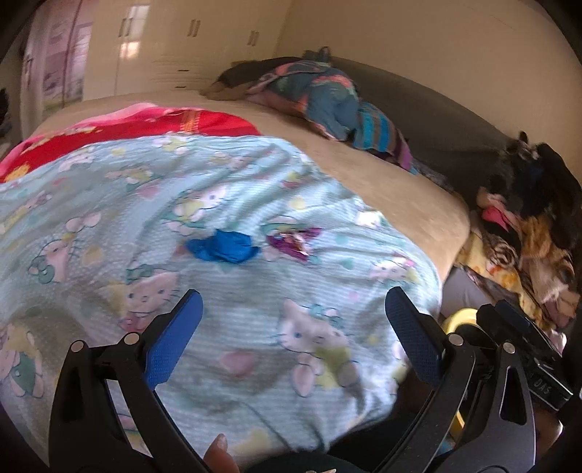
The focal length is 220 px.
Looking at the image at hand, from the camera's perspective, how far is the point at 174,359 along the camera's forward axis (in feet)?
0.241

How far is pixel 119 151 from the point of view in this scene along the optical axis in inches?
13.67

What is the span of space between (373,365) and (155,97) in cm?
160.4

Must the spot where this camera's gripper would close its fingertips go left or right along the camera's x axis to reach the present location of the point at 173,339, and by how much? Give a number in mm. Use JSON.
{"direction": "left", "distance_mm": 48}

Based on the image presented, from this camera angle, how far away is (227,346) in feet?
0.599

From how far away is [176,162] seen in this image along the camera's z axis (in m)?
0.395

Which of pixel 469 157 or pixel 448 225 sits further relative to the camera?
pixel 469 157

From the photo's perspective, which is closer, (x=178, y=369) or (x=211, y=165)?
(x=178, y=369)

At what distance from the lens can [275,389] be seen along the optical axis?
0.154m

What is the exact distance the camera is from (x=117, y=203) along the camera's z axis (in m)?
0.235

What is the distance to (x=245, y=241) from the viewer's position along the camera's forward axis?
0.249m

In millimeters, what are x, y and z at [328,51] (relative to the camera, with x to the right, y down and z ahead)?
(328, -1576, 1471)

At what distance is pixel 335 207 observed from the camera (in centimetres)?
42.3

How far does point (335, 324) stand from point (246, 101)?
156.9 cm

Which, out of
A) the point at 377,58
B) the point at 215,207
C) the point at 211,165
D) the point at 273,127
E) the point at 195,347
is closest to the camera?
the point at 195,347

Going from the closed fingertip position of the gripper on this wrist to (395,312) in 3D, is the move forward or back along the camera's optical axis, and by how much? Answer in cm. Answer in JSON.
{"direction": "back", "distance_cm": 3.3}

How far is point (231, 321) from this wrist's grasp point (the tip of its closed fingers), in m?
0.109

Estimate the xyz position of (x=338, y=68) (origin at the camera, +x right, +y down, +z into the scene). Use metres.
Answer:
(0.444, -1.521, 1.645)

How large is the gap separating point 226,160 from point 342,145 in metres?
0.710

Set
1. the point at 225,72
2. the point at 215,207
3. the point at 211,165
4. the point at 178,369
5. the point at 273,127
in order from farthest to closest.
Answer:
the point at 225,72
the point at 273,127
the point at 211,165
the point at 215,207
the point at 178,369

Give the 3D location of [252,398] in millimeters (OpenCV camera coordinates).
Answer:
(-31, 134, 141)

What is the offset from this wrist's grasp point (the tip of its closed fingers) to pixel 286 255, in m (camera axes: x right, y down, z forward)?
(-0.006, -0.001, 0.190)

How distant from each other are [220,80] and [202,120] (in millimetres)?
1088

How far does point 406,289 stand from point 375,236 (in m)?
0.123

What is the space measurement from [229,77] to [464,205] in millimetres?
1711

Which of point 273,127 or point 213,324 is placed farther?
point 273,127

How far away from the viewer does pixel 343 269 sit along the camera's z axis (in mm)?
325
